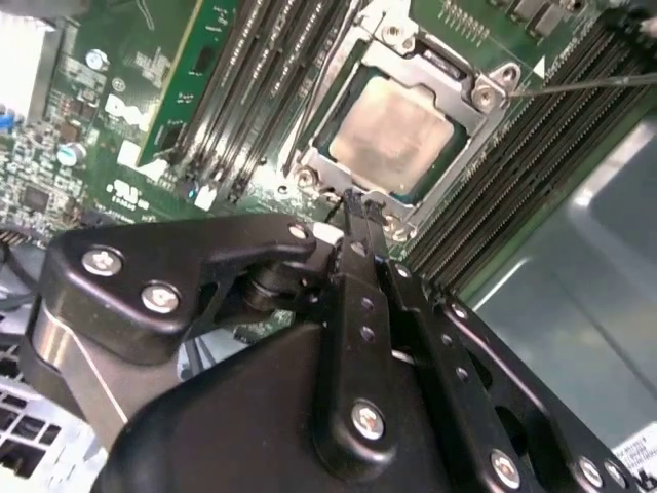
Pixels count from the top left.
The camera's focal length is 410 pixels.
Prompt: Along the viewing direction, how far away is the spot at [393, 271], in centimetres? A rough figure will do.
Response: 12 cm.

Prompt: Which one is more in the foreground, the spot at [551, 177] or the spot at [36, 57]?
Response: The spot at [36, 57], I think.

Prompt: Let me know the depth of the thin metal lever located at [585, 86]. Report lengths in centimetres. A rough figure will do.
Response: Around 17 cm.

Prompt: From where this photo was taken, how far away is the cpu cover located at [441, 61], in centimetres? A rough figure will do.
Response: It's roughly 16 cm from the lens.

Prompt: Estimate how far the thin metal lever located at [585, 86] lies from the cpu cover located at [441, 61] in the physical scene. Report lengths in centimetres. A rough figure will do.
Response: About 6 cm, straight-line.

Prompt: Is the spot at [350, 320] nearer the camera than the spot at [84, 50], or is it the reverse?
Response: Pretty sure it's the spot at [350, 320].

